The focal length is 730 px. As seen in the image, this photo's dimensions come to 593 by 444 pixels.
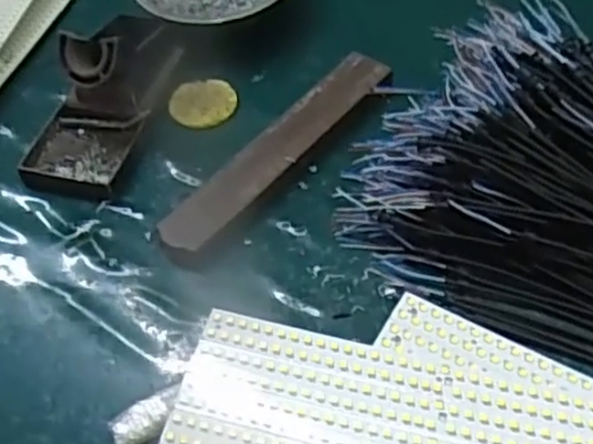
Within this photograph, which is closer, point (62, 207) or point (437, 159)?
point (437, 159)

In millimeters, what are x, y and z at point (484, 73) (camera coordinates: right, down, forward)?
(108, -85, 423)

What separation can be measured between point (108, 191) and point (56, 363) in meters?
0.120

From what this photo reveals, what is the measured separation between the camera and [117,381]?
0.396m

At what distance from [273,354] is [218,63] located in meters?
0.272

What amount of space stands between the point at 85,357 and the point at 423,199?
8.22 inches

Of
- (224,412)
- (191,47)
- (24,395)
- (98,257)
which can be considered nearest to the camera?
(224,412)

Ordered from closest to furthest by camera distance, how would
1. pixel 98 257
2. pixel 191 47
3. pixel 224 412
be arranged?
pixel 224 412 < pixel 98 257 < pixel 191 47

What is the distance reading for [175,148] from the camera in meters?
0.501

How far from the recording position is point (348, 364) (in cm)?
34.6

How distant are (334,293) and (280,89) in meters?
0.184

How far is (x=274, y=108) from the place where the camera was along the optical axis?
1.731 feet

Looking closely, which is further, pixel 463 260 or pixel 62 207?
pixel 62 207

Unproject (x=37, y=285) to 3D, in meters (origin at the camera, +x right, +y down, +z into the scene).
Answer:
(-0.154, 0.038, 0.434)

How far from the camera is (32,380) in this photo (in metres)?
0.393

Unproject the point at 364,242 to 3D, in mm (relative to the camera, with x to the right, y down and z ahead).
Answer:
(41, 12, 439)

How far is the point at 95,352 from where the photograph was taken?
406 millimetres

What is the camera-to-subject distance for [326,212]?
0.458m

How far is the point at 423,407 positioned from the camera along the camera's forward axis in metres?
0.332

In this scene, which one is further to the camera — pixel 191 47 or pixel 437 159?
pixel 191 47

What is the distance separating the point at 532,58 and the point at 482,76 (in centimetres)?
3.0

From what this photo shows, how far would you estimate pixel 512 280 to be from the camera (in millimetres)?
413

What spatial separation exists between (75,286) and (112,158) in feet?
0.322
